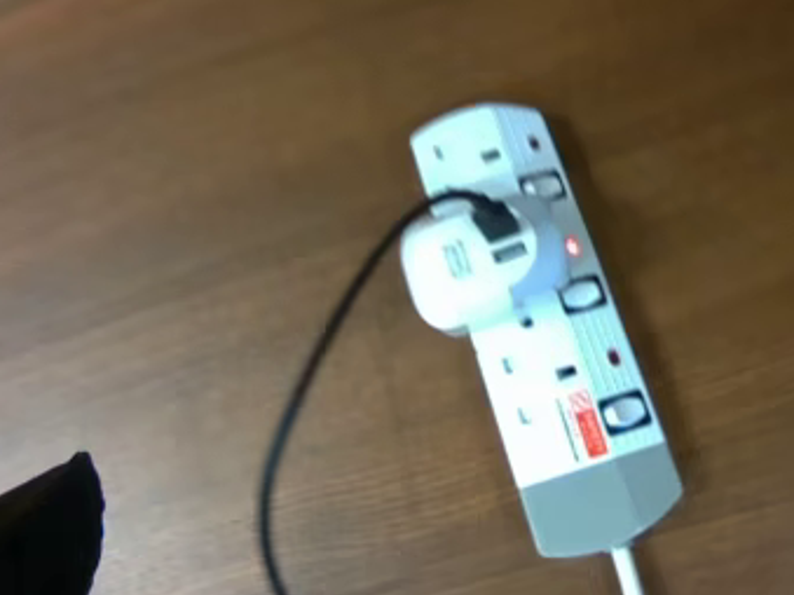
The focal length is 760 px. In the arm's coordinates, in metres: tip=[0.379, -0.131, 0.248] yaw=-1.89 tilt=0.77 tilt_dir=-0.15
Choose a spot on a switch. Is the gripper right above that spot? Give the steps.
Switch: at (582, 296)
Going straight down, the gripper lands at: (564, 489)
Gap right in the picture ≈ 0.011 m
Gap up in the picture ≈ 0.082 m
Picture right, in the arm's axes = (cos(yaw), sin(yaw)) = (cos(-1.89), sin(-1.89)) = (-0.314, -0.949)
Picture up, in the arm's axes = (-sin(yaw), cos(yaw)) = (0.949, -0.314)
Move = gap right · picture right + gap up · picture up = 0.011 · (-0.314, -0.949) + 0.082 · (0.949, -0.314) = (0.074, -0.036) m
Target = tip + move = (0.379, -0.131) + (0.074, -0.036) = (0.453, -0.167) m
Length of the move = √(0.074² + (-0.036)²) = 0.082 m
Lined up (within 0.02 m)? 0.082 ≥ 0.02, so no
